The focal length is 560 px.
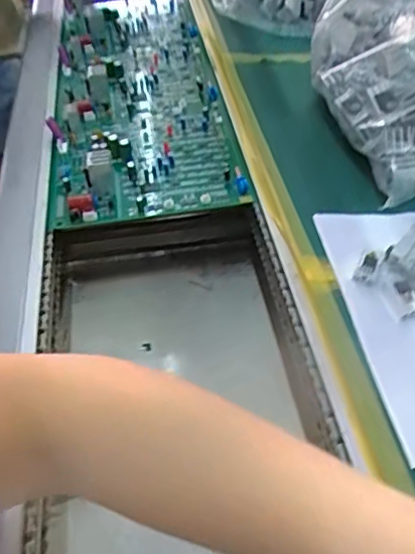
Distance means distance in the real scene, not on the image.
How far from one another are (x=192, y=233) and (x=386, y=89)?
234 millimetres

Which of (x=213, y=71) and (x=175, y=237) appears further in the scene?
(x=213, y=71)

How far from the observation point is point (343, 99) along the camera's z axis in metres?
0.530

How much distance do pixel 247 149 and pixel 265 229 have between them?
3.92 inches

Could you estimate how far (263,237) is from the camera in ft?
1.610

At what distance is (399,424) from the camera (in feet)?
1.080

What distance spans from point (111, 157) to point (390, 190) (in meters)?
0.280

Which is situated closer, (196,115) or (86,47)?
(196,115)

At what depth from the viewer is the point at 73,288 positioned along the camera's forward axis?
0.611 meters

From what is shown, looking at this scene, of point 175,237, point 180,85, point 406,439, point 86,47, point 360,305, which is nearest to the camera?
point 406,439

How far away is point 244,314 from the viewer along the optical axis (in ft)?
1.898

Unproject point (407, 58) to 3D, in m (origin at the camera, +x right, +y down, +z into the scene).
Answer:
(0.164, -0.179, 0.470)

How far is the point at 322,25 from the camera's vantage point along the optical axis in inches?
22.30

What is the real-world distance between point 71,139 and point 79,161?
0.045 m

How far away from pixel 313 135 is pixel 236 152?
7.6 cm

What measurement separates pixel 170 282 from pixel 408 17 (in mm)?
338

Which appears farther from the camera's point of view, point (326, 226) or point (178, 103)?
point (178, 103)

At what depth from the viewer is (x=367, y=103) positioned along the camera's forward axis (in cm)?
50.9

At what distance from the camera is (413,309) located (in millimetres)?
392

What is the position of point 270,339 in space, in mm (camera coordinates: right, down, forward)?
(64, 64, 567)

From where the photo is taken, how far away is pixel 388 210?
48.8cm

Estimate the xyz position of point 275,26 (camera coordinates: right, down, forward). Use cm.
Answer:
(9.7, -35.5, 81.2)

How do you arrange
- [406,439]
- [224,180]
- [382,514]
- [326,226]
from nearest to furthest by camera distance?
1. [382,514]
2. [406,439]
3. [326,226]
4. [224,180]
